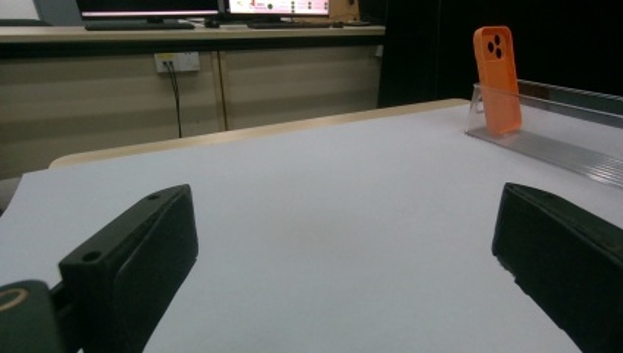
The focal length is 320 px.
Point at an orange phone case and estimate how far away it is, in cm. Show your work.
Position in the image: (494, 52)
Edge pixels: (491, 27), (503, 133)
Size in the image = sqrt((503 - 491)^2 + (133 - 27)^2) = 107 px
True size ≈ 15.6 cm
Distance from the camera = focal length * true size / size in the image = 320 * 15.6 / 107 = 46.7 cm
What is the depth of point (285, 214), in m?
0.286
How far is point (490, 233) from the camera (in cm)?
26.6
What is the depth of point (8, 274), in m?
0.218
